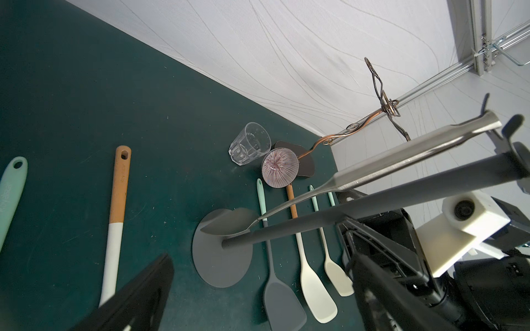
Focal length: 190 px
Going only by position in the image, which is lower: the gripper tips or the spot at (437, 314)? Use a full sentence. In the image, the spot at (437, 314) appears lower than the gripper tips.
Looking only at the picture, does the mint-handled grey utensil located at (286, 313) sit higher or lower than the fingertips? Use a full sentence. The mint-handled grey utensil located at (286, 313) is lower in the picture.
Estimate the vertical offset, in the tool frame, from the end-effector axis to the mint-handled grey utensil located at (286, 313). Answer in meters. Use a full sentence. In gripper coordinates, the vertical correction needed to align with the mint-handled grey utensil located at (286, 313) is 0.37 m down.
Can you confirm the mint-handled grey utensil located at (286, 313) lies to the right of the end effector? yep
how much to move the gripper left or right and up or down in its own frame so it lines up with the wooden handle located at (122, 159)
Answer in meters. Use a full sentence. In the gripper frame, pointing the fingers straight at the wooden handle located at (122, 159) calls for a shift of 0.24 m left and 0.05 m down.
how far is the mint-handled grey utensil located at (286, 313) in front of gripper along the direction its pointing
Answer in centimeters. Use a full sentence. Depth-wise, along the approach, the mint-handled grey utensil located at (286, 313) lies in front of the fingers by 15 cm.
